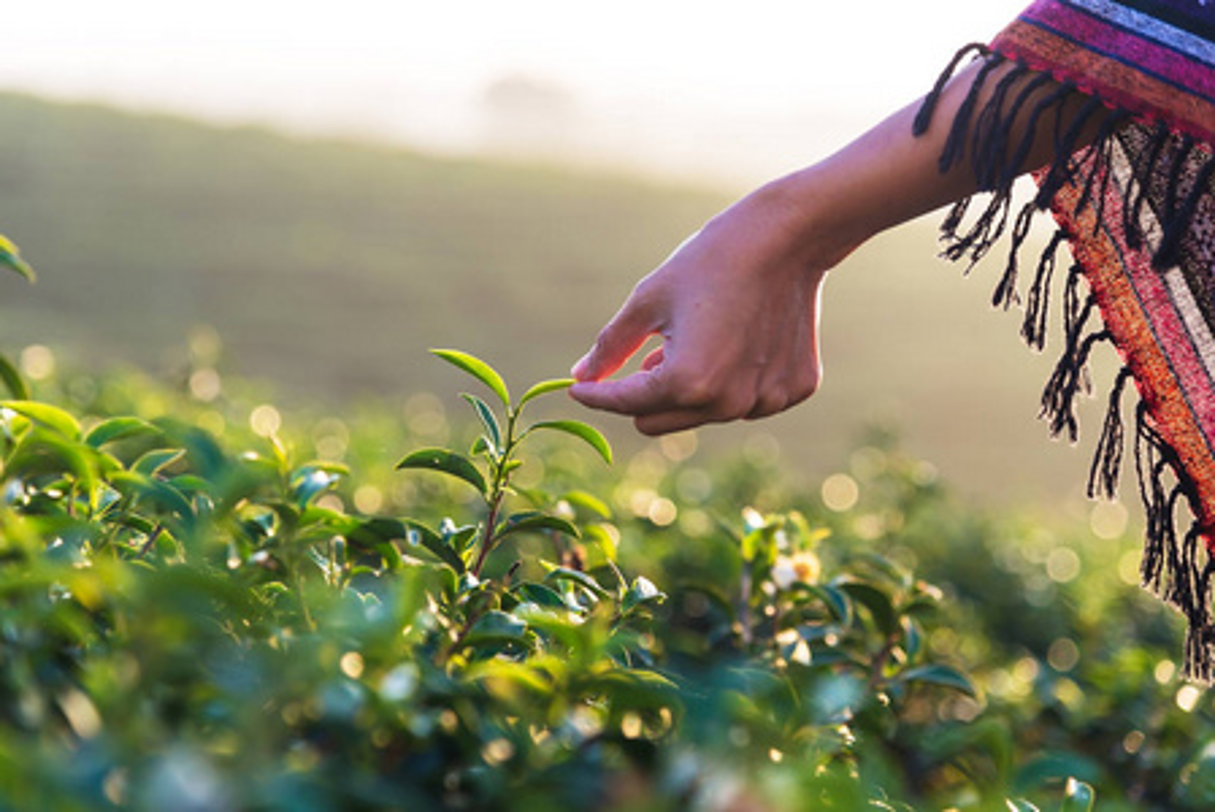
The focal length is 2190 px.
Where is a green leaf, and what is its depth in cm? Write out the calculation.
Location: (445, 466)
Opposite edges: (404, 458), (483, 477)
Size in the image = sqrt((483 - 404)^2 + (477 - 458)^2) = 81 px
True size: about 4.6 cm
Distance = focal length * true size / size in the image = 2190 * 4.6 / 81 = 124.4 cm
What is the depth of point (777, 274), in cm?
131.6
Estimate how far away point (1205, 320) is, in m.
1.38
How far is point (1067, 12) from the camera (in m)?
1.33
